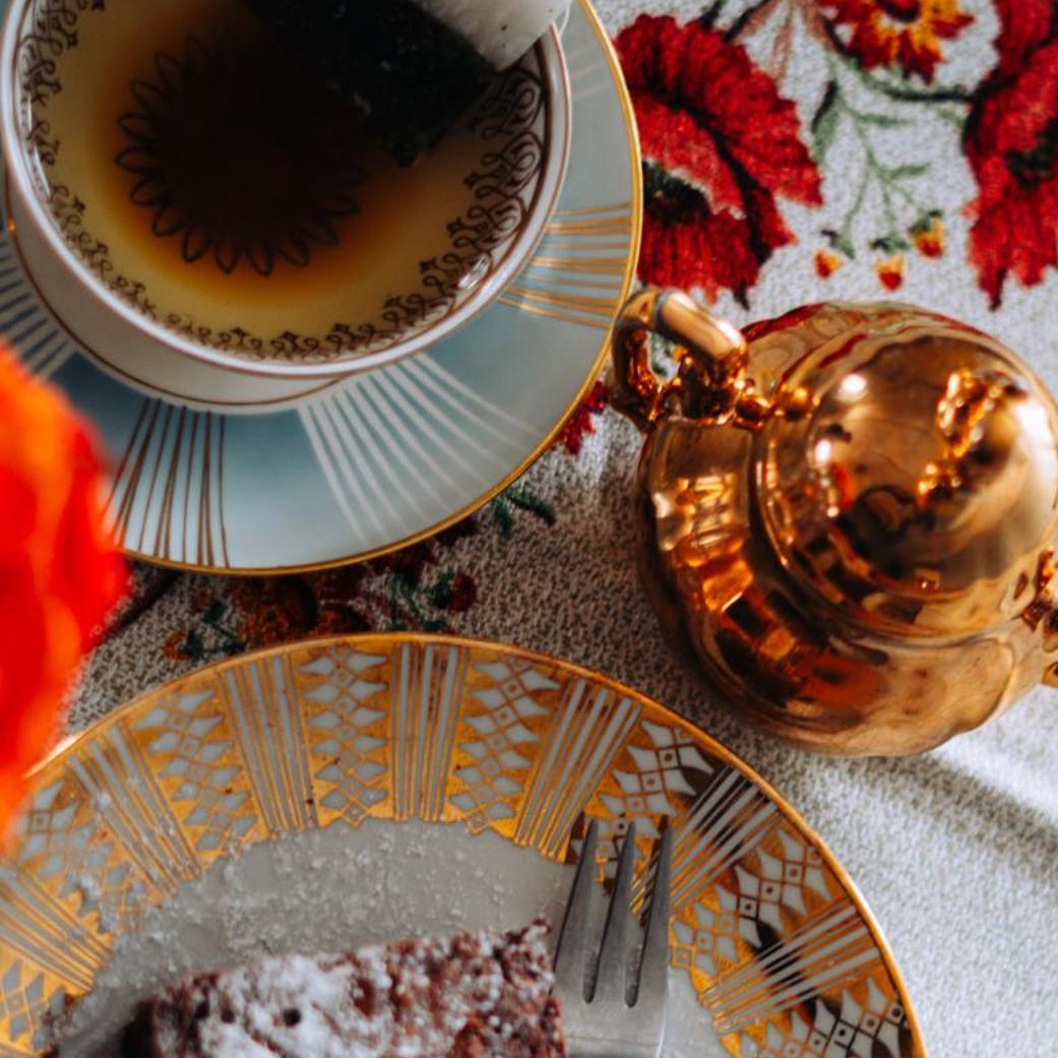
### If I'm looking through this camera, how far away is the gold teapot?
41.1 cm

### If I'm looking through this camera, how far away is the shiny gold teapot lid?
40.7 cm

### If I'm looking through this camera, how far away is point <599, 525>?
48.0 cm

### If I'm looking through this camera, how far away is point <275, 618>?
46.5 cm

### If I'm looking through this camera, how far away is point <298, 686>?
44.4 cm

### If I'm looking through this camera, how far away is point <85, 59>?
42.6 cm

### Work out how far the shiny gold teapot lid at pixel <912, 473> is from the gold teapot at pixel <869, 525>.
1.2 cm

